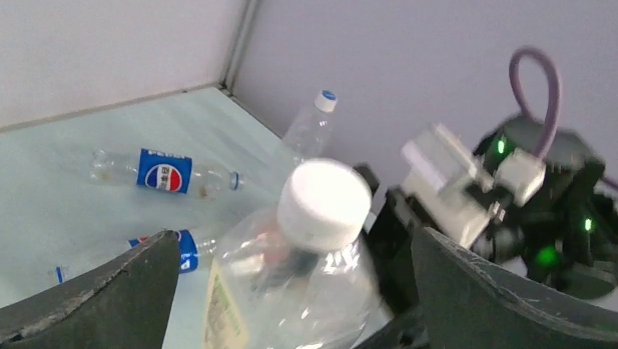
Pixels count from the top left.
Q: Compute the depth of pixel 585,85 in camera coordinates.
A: About 660 millimetres
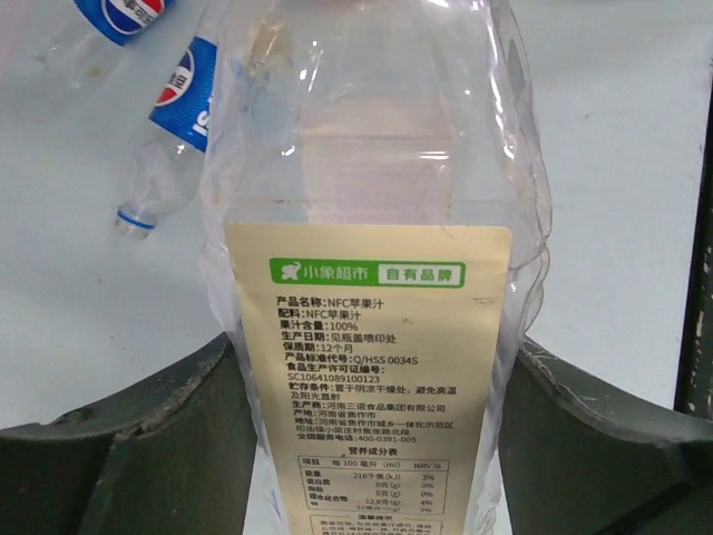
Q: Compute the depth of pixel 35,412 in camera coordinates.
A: About 436 millimetres
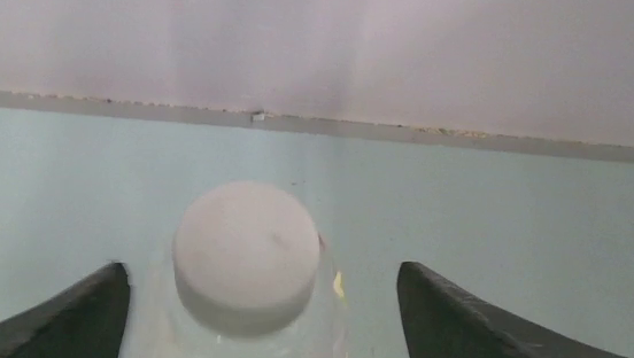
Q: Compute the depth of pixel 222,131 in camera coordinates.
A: About 443 millimetres
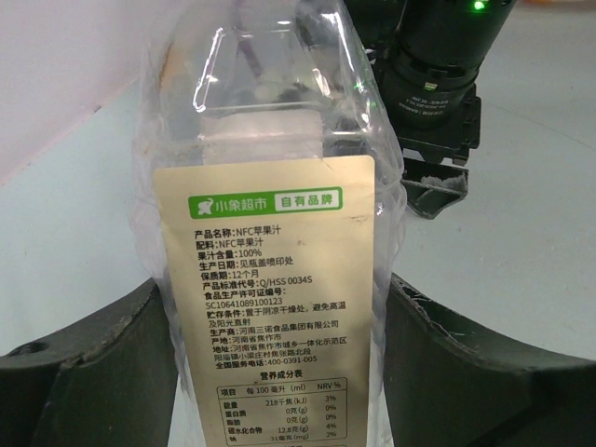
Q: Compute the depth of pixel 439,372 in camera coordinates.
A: About 77 millimetres
